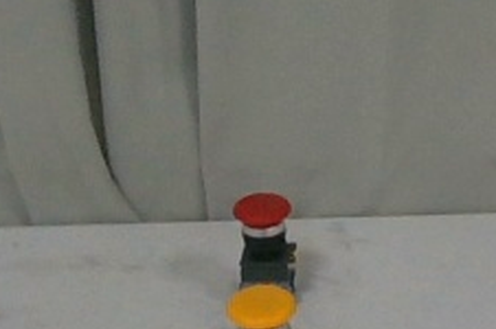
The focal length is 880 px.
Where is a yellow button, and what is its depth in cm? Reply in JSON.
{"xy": [264, 305], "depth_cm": 47.8}
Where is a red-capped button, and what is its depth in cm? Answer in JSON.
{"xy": [264, 207], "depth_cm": 57.4}
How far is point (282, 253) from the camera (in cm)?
58.4
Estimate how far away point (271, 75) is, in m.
0.623
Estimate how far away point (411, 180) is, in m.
0.689
